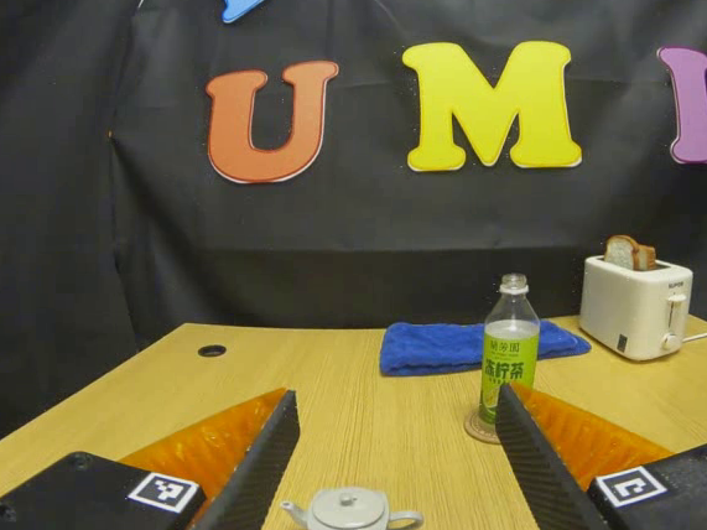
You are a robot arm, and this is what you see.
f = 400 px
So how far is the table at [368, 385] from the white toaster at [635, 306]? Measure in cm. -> ~40.2 centimetres.
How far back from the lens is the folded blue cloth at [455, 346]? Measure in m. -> ~0.582 metres.
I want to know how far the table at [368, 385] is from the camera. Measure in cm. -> ~54.1 centimetres.
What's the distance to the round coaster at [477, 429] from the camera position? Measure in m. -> ~0.399 metres.
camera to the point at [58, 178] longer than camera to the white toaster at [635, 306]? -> Yep.
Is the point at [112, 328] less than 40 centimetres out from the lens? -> Nope.
